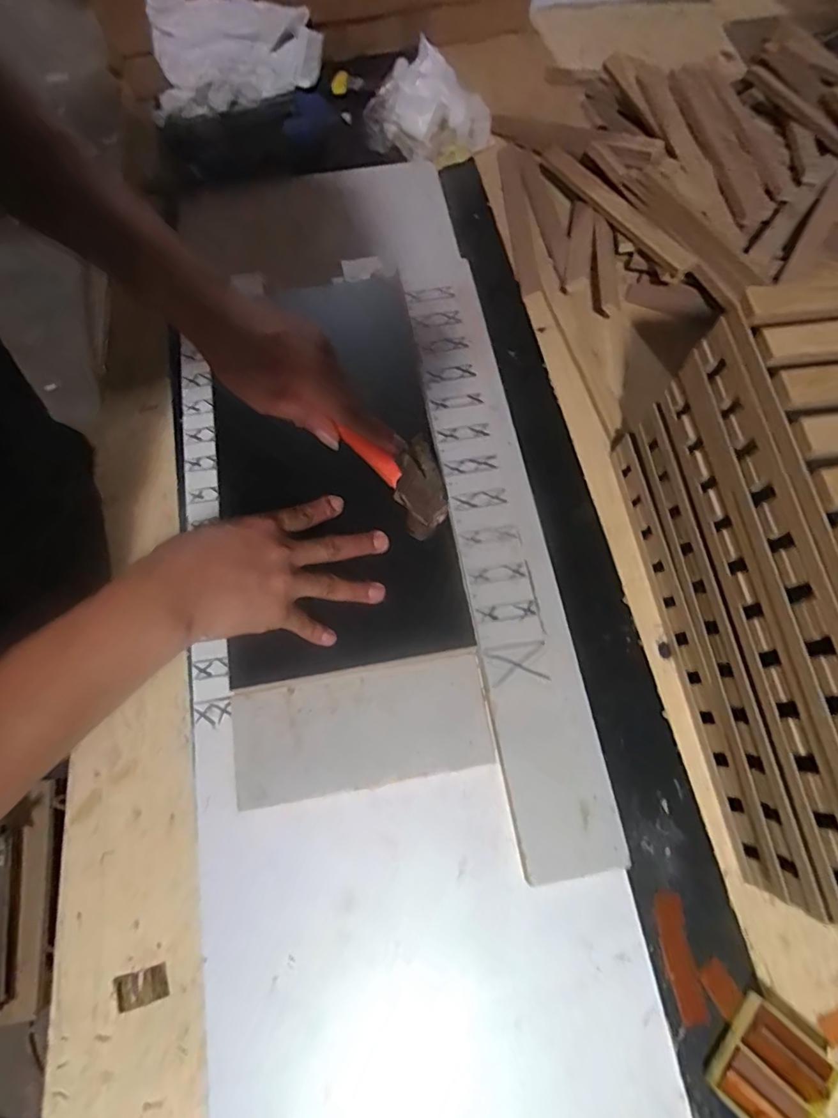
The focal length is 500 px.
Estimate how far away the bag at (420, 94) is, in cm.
60.2
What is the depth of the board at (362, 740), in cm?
37.1
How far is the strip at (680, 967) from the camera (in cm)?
36.0
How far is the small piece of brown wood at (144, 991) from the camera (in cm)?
35.4
